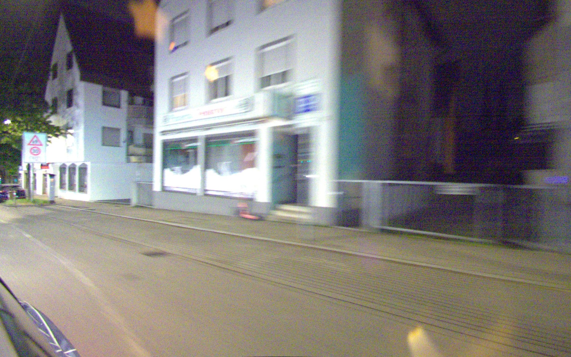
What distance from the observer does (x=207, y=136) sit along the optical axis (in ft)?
41.2

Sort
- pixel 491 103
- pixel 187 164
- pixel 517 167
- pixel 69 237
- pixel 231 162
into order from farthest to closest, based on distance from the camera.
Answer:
pixel 491 103 → pixel 517 167 → pixel 187 164 → pixel 231 162 → pixel 69 237

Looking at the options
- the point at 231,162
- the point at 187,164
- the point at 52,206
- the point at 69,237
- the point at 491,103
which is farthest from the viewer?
the point at 491,103

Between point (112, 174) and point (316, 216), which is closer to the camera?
point (316, 216)

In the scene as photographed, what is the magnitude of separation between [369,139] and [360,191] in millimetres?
1884

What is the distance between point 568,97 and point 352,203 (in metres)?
5.95

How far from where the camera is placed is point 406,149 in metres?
13.4

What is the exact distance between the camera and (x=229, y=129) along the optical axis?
1171 cm

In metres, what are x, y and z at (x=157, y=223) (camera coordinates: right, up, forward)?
(-4.53, -1.64, 10.85)

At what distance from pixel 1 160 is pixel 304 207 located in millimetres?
42560

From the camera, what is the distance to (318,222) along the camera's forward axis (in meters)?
9.08

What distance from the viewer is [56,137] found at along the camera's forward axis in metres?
22.2

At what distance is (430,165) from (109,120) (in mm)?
22289

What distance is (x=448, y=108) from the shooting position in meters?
30.8

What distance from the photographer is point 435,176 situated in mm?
19202

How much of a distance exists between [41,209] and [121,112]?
844 centimetres

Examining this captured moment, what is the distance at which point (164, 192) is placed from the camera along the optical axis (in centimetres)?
1488

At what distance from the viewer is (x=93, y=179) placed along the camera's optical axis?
21.6 meters

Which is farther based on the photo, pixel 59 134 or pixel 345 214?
pixel 59 134

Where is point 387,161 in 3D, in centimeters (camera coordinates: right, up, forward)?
(437, 65, 1220)

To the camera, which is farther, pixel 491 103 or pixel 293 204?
pixel 491 103

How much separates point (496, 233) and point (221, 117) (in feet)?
32.4

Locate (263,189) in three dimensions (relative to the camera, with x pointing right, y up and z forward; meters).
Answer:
(-0.60, -0.42, 10.48)
